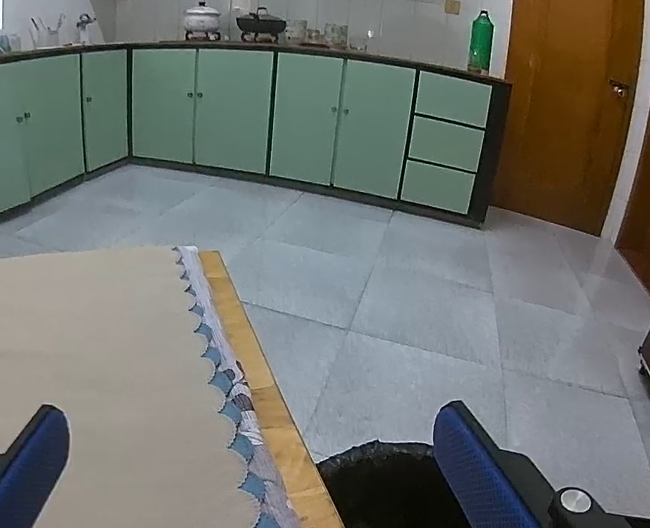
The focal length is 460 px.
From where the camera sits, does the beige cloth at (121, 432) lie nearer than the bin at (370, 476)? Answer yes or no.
Yes.

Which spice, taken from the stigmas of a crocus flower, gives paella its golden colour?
Saffron

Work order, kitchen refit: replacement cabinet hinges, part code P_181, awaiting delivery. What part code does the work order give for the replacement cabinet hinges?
The part code for the replacement cabinet hinges is P_181.

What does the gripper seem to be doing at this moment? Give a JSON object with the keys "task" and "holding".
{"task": "hovering open near the table edge and the bin, exact task unclear", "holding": null}

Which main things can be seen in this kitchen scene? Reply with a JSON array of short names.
["green cabinets", "countertop", "white lidded pot", "black pot", "green bottle", "wooden door", "tiled floor", "covered table", "black-lined bin", "blue gripper fingers"]

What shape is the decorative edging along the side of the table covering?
Scalloped

